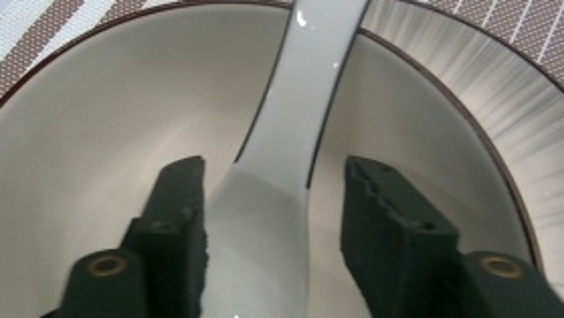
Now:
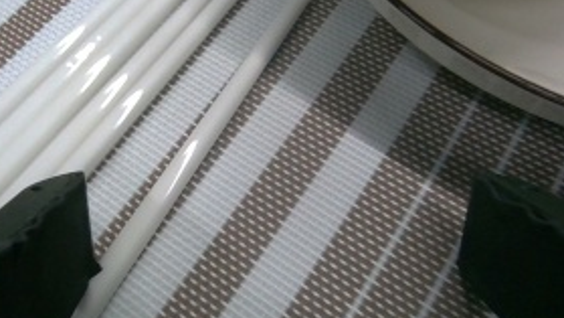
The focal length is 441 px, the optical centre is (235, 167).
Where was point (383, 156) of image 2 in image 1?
out of view
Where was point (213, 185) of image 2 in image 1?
out of view
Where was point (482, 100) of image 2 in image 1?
out of view
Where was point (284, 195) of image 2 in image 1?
out of view
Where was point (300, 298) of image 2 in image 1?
out of view
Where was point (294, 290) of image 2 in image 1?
out of view
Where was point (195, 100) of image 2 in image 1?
out of view
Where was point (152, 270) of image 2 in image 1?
out of view
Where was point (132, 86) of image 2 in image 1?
out of view
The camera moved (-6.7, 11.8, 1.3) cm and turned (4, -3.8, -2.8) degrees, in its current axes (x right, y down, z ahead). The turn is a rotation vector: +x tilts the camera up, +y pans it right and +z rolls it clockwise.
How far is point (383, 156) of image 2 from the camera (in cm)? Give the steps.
In image 1: out of view, so can't triangulate
Depth by eye ≈ 10.9 cm
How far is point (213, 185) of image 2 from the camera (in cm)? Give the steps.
In image 1: out of view, so can't triangulate
Depth by eye ≈ 10.8 cm
